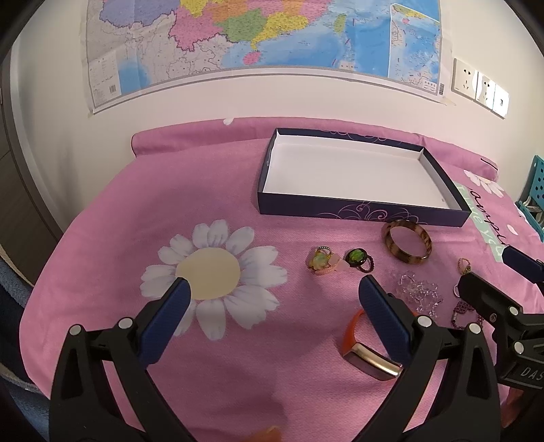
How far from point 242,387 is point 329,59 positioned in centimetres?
48.7

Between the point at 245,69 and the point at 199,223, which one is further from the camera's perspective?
the point at 245,69

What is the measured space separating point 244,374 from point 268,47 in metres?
0.479

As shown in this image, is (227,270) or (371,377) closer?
(371,377)

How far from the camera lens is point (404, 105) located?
0.340 metres

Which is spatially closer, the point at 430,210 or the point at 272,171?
the point at 430,210

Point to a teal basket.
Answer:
(533, 190)

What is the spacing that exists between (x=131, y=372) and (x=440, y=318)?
223 millimetres

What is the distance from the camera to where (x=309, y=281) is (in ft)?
0.579

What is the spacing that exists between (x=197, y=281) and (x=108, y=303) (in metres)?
0.105

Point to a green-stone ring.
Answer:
[359, 258]

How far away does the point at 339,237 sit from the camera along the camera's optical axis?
213 millimetres

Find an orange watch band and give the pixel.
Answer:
[353,326]

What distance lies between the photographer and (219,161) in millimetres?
334

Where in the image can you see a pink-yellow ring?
(321, 262)

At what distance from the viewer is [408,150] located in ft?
1.081

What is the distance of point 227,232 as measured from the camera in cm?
22.1

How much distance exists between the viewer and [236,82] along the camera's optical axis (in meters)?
0.358

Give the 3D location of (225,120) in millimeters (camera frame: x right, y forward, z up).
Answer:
(-104, 405, 212)

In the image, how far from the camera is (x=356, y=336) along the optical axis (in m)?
0.135

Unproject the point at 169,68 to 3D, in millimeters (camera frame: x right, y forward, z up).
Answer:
(-233, 330, 335)
